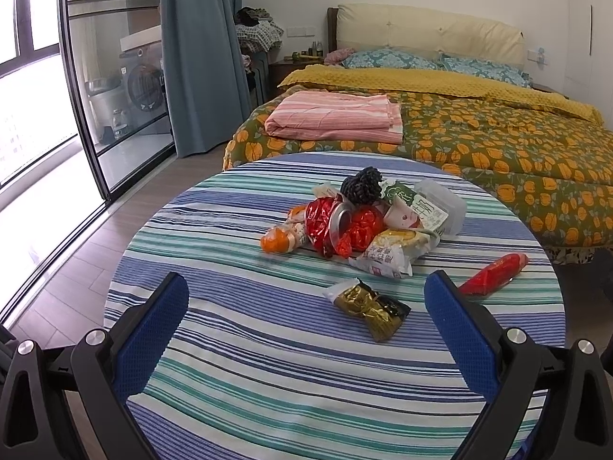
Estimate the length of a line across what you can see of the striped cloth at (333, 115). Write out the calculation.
True size ~ 34.0 cm
Edges: (271, 113), (401, 119)
Size in pixels = sqrt((401 - 271)**2 + (119 - 113)**2) = 130 px
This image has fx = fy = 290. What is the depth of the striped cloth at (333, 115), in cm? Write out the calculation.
Distance = focal length * true size / size in pixels = 290 * 34.0 / 130 = 75.8 cm
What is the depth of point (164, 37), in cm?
142.6
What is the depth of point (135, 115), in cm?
224.0
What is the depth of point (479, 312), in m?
0.078
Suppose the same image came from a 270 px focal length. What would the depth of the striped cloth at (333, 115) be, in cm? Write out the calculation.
Distance = focal length * true size / size in pixels = 270 * 34.0 / 130 = 70.6 cm
